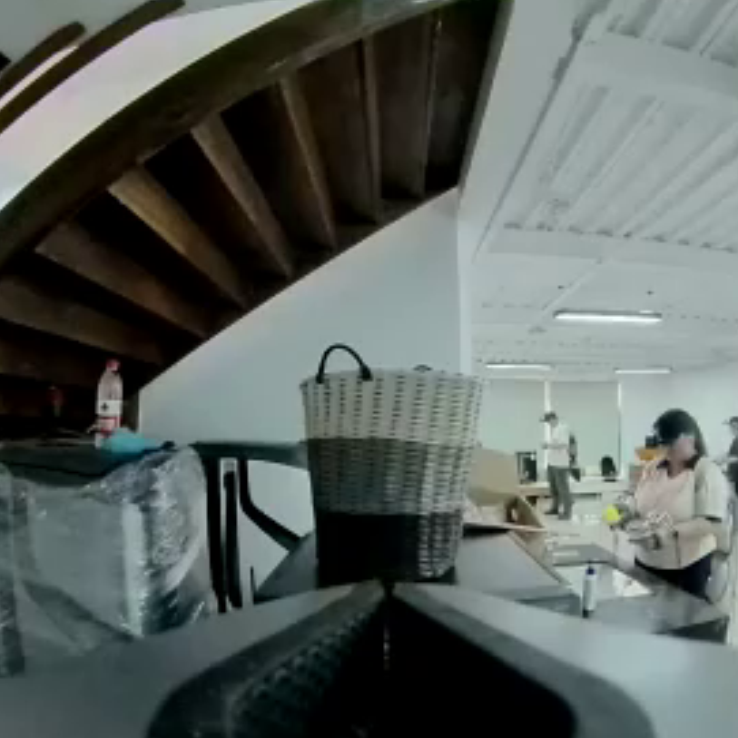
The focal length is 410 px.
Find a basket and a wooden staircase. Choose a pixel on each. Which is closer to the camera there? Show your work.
Basket: at (388, 434), depth ≈ 77.3 cm
Wooden staircase: at (325, 123), depth ≈ 137.4 cm
Depths: 77.3 < 137.4
Answer: basket
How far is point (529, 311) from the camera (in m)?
3.80
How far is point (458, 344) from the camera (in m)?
2.14
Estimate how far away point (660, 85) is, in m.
1.21
